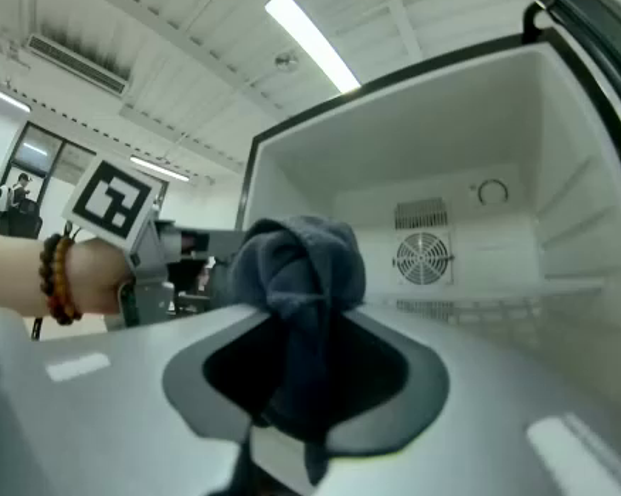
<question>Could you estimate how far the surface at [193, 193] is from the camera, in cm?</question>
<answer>445.6 cm.</answer>
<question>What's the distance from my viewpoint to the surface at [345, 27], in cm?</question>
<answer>114.2 cm.</answer>
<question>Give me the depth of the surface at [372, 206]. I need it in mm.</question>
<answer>390 mm.</answer>
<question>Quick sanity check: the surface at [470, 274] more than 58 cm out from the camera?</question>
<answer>No.</answer>
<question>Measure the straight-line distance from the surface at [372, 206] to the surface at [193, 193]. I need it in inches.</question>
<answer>199.9 in.</answer>
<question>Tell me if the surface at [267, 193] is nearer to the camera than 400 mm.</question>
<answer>Yes.</answer>
